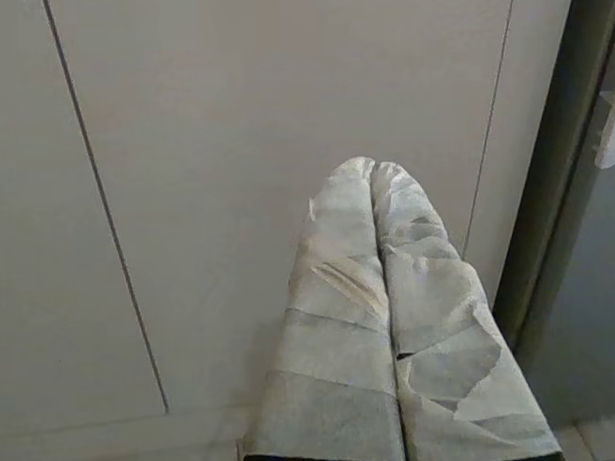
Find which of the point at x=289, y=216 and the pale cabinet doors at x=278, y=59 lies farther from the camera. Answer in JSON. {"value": "point at x=289, y=216"}
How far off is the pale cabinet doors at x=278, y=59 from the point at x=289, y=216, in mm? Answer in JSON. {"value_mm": 214}
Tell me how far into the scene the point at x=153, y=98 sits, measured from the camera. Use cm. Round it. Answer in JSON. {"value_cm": 62}
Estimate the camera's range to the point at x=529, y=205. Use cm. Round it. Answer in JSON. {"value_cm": 82}
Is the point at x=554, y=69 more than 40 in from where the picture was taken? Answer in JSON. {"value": false}
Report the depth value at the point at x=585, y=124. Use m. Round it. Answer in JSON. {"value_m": 0.68}
